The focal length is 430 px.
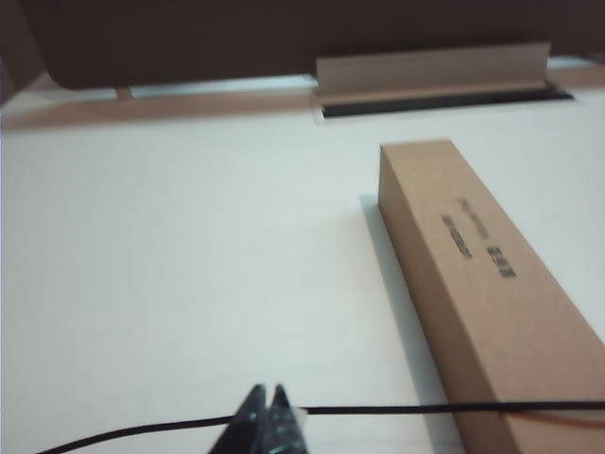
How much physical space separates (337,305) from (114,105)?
1.825 feet

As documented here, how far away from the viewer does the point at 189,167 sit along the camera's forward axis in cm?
51.6

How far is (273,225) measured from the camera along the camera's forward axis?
1.366 feet

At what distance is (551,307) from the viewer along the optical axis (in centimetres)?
23.5

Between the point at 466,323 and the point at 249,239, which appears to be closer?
the point at 466,323

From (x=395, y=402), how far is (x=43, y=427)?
21.6cm

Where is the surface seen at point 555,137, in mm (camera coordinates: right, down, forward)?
(306, -113, 540)

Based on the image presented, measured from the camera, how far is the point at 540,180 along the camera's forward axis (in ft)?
1.52

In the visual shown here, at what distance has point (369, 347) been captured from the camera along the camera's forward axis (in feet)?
0.98

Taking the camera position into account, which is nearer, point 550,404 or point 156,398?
point 550,404

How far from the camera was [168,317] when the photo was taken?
12.91 inches

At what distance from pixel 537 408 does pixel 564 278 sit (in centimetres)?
19.0

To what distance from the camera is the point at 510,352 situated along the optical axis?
0.702ft

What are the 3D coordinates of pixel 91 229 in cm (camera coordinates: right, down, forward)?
(-21.5, 0.1, 42.3)

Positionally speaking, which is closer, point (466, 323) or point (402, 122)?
point (466, 323)

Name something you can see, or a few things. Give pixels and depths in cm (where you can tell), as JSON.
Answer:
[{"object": "cable", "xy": [397, 410]}, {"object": "box", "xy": [482, 294], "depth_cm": 24.5}]

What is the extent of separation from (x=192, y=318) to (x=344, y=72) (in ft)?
1.59

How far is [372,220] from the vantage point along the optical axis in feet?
1.36
